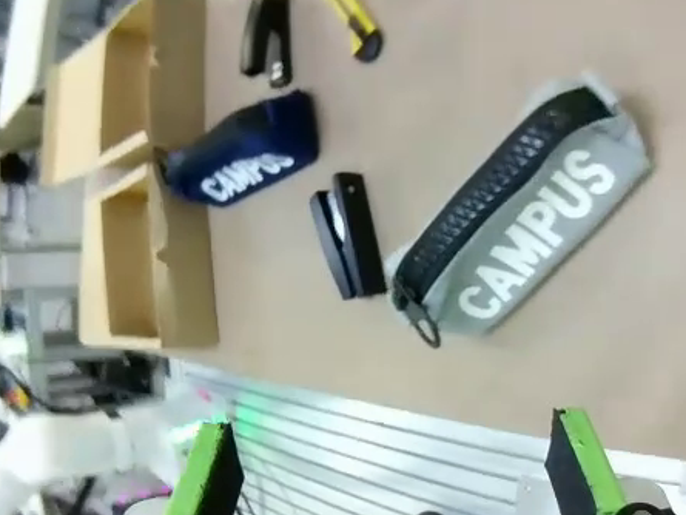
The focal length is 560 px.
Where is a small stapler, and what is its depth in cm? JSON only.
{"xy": [339, 210], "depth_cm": 51.5}
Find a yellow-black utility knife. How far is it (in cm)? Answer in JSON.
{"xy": [364, 33], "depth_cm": 50.6}
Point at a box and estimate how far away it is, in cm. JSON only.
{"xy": [141, 318], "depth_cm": 84.0}
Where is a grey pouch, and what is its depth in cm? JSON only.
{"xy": [572, 159], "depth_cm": 34.1}
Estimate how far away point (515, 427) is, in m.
0.43
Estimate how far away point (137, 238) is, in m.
0.84
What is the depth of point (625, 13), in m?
0.34
